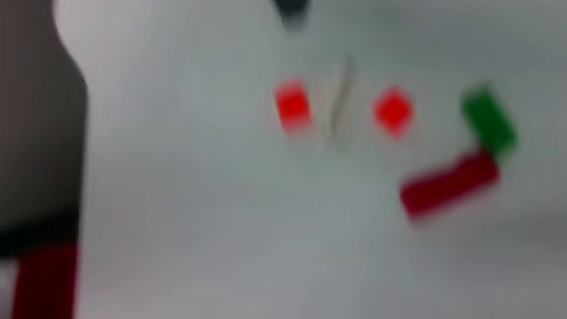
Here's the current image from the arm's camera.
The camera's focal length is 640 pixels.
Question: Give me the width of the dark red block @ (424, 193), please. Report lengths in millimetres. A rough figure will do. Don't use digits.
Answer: Fifteen millimetres

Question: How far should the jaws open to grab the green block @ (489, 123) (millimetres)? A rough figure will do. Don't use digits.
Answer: Eighteen millimetres

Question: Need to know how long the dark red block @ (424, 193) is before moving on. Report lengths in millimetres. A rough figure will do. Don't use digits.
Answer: Forty-nine millimetres

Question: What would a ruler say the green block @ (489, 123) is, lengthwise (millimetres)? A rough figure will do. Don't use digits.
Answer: Thirty-six millimetres

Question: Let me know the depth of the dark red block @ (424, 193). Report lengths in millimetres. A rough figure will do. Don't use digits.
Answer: Three hundred seven millimetres

